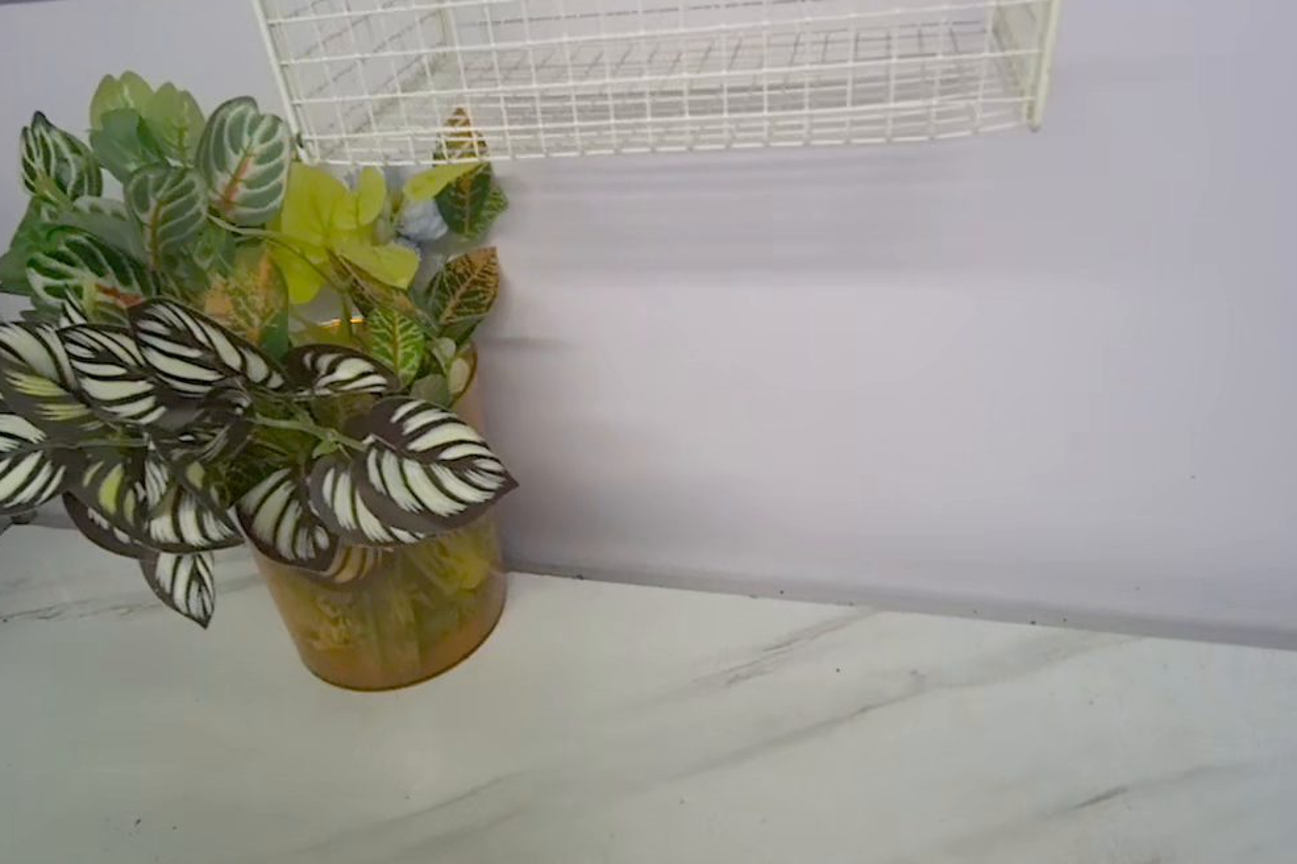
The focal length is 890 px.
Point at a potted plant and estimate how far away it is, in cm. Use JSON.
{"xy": [223, 387], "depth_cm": 37.8}
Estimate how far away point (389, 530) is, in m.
0.388
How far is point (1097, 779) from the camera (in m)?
0.454
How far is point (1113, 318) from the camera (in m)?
0.466
